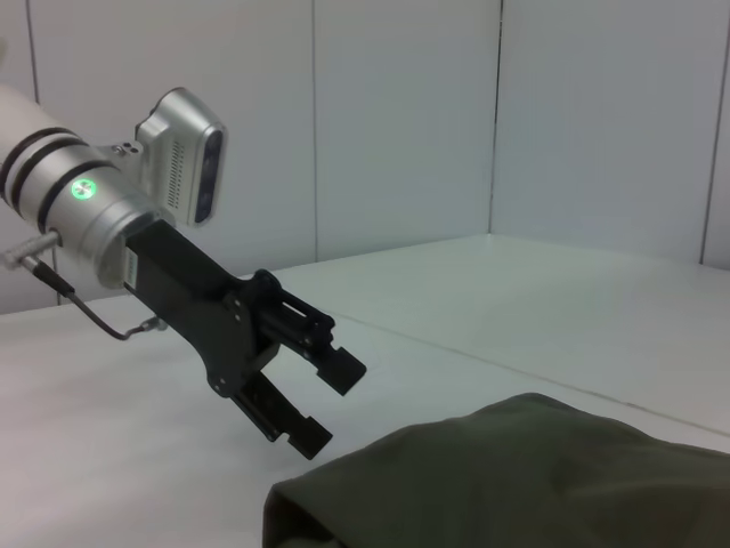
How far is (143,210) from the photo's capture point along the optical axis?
435mm

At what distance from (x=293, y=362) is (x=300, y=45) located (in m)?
0.560

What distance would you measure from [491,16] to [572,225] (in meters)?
0.398

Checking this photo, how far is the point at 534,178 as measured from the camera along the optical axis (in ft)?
4.118

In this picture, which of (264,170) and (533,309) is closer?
(533,309)

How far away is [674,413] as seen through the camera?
53.1 centimetres

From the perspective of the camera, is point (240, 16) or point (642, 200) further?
point (642, 200)

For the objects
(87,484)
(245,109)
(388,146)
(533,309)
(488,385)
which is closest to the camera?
(87,484)

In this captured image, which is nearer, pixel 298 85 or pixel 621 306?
pixel 621 306

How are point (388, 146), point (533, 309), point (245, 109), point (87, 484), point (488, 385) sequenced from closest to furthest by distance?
point (87, 484) < point (488, 385) < point (533, 309) < point (245, 109) < point (388, 146)

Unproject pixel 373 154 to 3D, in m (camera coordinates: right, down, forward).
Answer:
(0.003, -0.197, 1.132)

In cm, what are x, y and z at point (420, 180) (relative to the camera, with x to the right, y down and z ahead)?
(8.5, -16.5, 120.7)

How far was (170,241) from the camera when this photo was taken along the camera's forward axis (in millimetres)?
429

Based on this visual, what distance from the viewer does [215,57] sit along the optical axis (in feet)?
3.055

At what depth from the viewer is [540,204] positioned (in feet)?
4.125

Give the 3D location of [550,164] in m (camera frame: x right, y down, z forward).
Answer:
(0.316, -0.195, 1.231)

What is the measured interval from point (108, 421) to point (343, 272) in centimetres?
53.8

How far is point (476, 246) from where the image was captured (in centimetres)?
123.0

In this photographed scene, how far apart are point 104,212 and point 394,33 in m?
0.793

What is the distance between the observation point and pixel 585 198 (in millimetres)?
1194

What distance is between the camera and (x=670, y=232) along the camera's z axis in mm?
1106

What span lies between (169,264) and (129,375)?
0.227 metres

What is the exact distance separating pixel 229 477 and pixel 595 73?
96.4 centimetres
